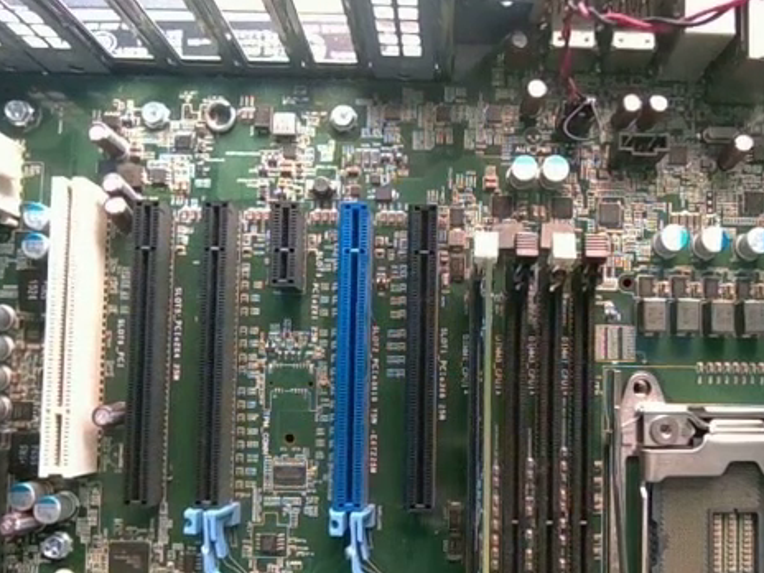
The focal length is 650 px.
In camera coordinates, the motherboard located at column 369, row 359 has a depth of 200mm.
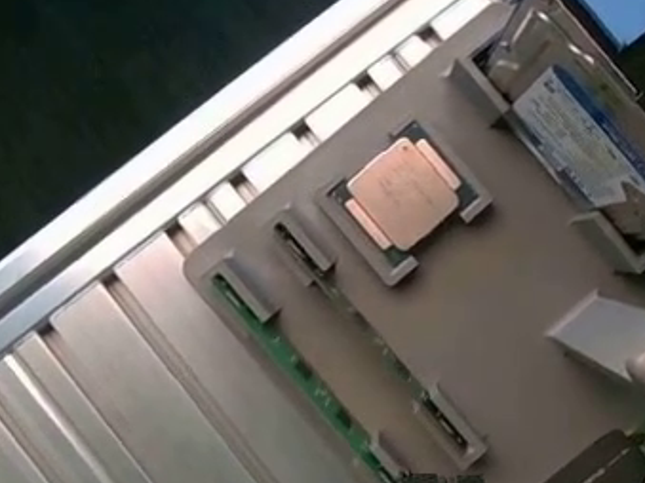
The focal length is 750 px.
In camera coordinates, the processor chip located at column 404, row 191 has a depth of 352mm.
